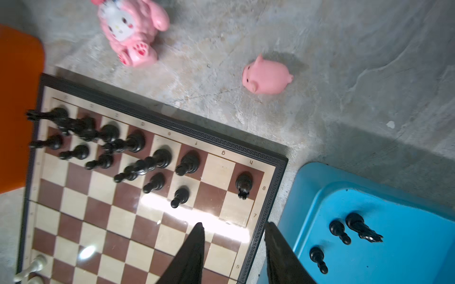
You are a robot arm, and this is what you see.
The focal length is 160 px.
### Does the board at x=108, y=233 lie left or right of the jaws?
Left.

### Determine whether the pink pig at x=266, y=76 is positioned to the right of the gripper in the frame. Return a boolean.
True

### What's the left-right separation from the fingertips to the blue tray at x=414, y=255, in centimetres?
Right: 20.5 cm.

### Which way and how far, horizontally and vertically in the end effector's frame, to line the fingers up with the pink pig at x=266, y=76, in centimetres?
Right: 3.2 cm, up: 7.0 cm.

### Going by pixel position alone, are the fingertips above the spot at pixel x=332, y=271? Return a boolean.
True.

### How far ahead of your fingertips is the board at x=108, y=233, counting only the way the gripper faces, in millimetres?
About 64 mm.

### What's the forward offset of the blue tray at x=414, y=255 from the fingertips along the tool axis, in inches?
About 1.6 in.

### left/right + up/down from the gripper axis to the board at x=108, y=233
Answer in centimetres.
Left: 15.0 cm, down: 9.3 cm.

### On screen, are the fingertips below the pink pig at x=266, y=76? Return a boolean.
True.

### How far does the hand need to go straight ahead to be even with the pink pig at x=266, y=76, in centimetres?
About 9.7 cm.

